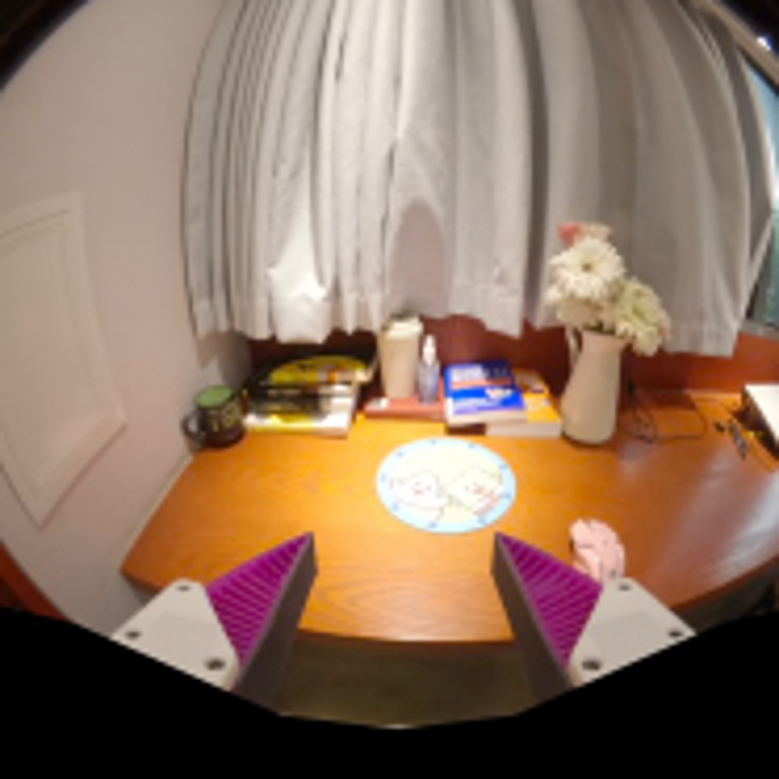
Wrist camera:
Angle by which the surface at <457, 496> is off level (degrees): 0 degrees
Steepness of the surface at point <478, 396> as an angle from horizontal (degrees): 6 degrees
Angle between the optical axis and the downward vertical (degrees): 61 degrees
